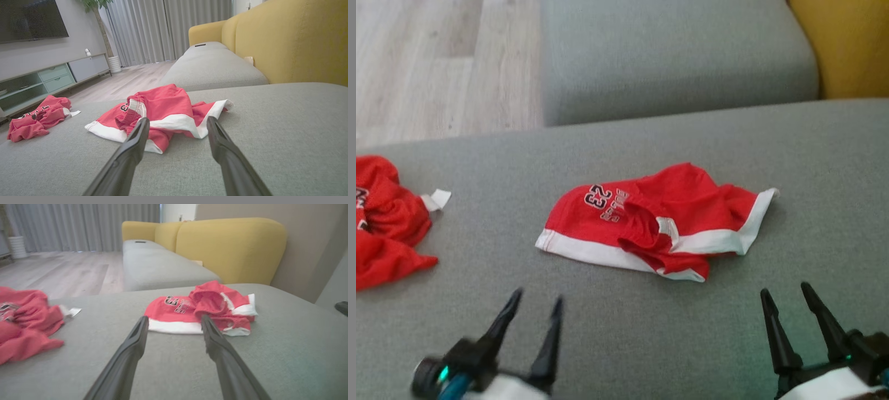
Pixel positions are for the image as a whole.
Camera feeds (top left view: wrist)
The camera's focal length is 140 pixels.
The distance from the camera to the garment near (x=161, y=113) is 27.2 cm.
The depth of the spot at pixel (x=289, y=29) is 52.6 cm.
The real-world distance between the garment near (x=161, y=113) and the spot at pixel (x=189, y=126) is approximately 6.6 cm.
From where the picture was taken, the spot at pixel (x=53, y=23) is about 232.4 cm away.
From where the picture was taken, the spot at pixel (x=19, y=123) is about 38.0 cm away.
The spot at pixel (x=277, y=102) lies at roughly 32.5 cm from the camera.
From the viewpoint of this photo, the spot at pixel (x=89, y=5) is 303.8 cm away.
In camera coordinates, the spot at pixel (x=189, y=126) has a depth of 23.5 cm.
